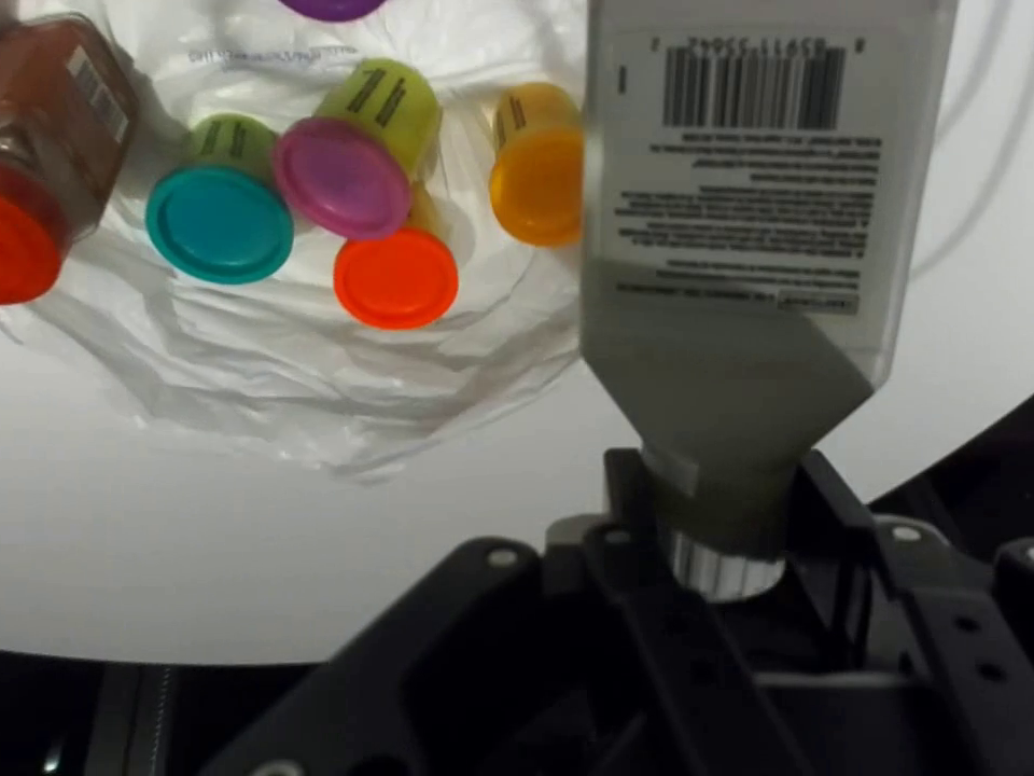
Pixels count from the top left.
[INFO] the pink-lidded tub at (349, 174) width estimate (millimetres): 47
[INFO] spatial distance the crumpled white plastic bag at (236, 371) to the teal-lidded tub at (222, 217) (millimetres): 90
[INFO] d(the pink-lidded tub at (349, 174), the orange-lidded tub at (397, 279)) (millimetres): 58
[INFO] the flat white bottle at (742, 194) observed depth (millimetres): 127
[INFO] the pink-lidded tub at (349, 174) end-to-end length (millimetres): 71
